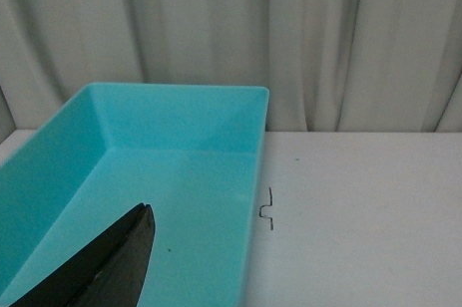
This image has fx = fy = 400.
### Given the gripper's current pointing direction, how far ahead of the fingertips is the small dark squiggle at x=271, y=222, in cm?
25.8

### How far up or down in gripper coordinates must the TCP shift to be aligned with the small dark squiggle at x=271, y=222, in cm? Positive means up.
-25.4

